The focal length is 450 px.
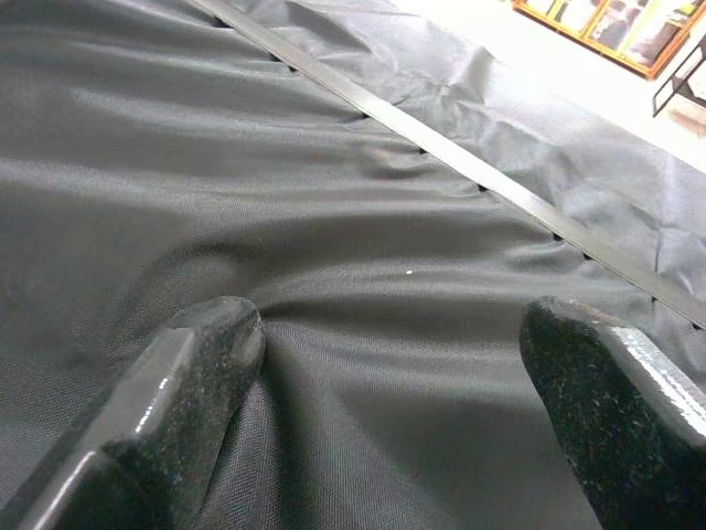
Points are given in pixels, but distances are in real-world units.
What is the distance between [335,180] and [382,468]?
12.4cm

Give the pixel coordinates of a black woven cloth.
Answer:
[332,199]

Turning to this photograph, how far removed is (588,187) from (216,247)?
24.7 centimetres

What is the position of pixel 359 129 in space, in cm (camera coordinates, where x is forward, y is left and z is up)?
(23.8, -0.1, 6.9)

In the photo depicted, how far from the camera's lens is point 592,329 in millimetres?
75

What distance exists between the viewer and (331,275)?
13.3cm

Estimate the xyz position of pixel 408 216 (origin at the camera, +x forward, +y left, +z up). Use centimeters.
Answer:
(18.4, -2.1, 1.8)

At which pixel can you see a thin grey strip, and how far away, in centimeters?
(441, 145), 25.6 centimeters

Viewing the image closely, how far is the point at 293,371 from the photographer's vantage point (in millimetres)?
103

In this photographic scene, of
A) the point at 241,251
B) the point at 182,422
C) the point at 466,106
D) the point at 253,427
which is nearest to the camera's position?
the point at 182,422

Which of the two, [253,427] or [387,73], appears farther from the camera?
[387,73]

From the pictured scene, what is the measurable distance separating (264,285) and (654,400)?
0.090 m

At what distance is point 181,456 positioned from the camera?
0.215 ft

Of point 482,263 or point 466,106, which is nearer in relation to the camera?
point 482,263

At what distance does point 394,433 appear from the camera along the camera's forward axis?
3.95 inches

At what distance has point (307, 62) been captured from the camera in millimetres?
277

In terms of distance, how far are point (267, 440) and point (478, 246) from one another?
13.3cm

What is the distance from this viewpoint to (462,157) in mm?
255

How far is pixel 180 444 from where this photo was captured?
6.5 centimetres
